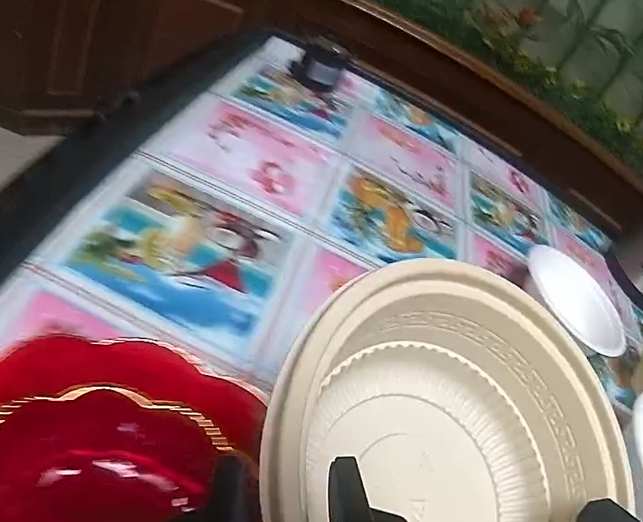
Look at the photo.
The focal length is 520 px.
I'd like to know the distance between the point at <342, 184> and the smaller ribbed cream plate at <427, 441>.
0.335m
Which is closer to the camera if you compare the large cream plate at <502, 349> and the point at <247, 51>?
the large cream plate at <502, 349>
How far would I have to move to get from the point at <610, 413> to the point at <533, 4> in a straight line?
1.379m
